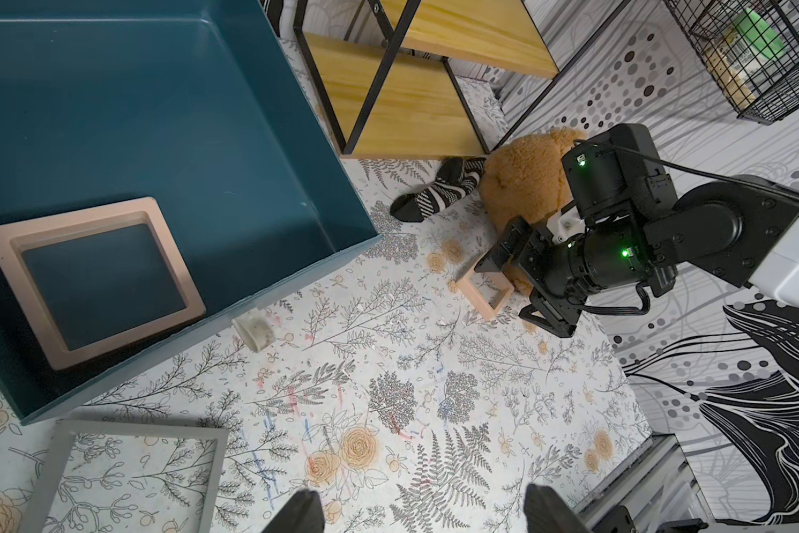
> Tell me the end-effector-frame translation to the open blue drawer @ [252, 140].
left 116 mm, up 65 mm, forward 212 mm
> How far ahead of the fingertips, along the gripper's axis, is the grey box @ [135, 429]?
144 mm
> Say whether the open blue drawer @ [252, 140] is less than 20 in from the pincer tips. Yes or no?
yes
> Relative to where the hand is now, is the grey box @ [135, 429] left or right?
left
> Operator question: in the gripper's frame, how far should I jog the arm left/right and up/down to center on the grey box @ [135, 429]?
left 219 mm, down 124 mm
